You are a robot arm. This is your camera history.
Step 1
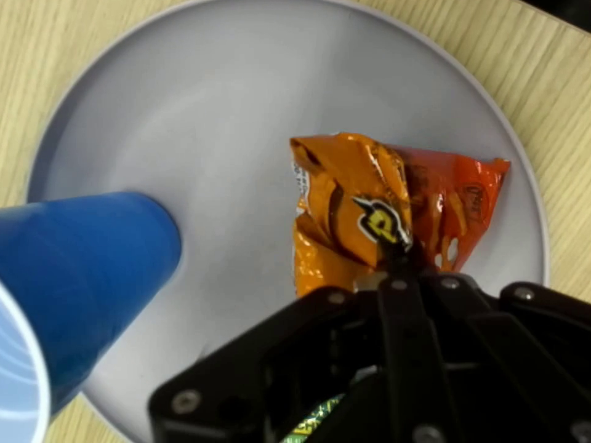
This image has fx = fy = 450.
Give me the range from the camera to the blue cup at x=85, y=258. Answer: 165mm
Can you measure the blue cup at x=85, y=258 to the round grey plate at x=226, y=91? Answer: 104mm
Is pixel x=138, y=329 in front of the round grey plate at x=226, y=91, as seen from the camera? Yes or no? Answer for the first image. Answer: no
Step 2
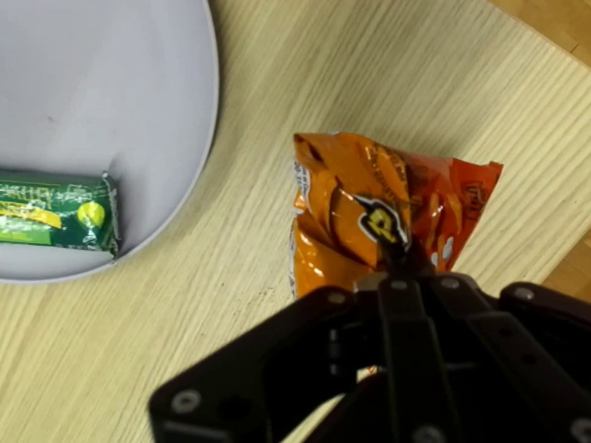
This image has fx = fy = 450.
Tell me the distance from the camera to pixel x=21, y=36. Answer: 252mm
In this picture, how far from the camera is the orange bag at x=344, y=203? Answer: 155mm
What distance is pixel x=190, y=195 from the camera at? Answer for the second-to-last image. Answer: 238mm
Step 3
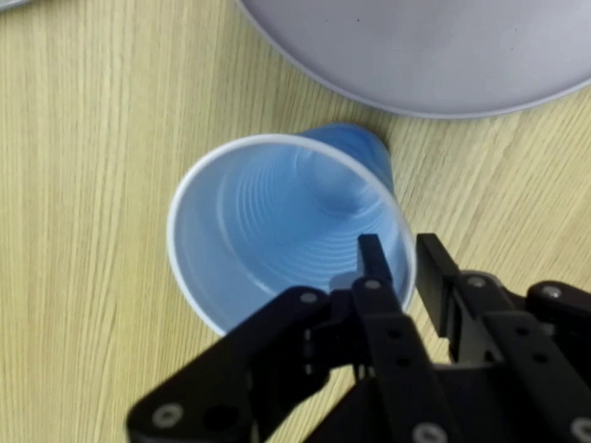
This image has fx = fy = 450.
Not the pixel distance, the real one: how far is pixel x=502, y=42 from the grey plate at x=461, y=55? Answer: 21mm
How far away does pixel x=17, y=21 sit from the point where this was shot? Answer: 271mm
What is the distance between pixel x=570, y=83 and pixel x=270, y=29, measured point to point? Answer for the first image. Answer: 138mm
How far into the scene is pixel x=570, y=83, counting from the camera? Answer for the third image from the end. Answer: 195mm
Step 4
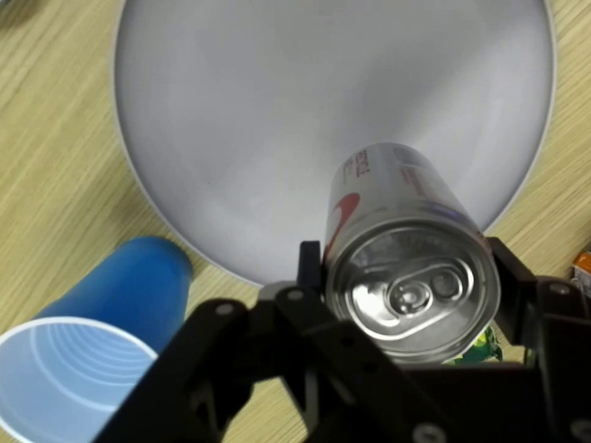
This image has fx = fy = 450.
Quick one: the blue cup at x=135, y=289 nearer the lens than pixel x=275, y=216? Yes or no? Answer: yes
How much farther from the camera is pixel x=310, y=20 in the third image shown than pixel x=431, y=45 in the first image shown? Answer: 48mm
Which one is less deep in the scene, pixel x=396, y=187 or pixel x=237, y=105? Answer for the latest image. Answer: pixel x=396, y=187
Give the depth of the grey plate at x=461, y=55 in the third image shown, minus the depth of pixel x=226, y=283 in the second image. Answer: -70mm
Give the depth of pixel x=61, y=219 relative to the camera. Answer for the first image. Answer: 173mm
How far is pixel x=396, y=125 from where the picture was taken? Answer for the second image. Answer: 254mm
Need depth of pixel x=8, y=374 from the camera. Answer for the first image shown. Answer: 187mm
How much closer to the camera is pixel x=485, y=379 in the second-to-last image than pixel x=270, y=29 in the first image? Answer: 119mm
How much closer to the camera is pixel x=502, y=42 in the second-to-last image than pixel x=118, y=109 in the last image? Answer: 46mm
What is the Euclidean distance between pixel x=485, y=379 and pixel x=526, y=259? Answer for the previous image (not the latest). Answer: 214mm
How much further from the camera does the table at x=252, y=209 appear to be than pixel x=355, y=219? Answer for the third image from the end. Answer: 126mm
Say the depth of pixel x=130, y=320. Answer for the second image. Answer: 317mm
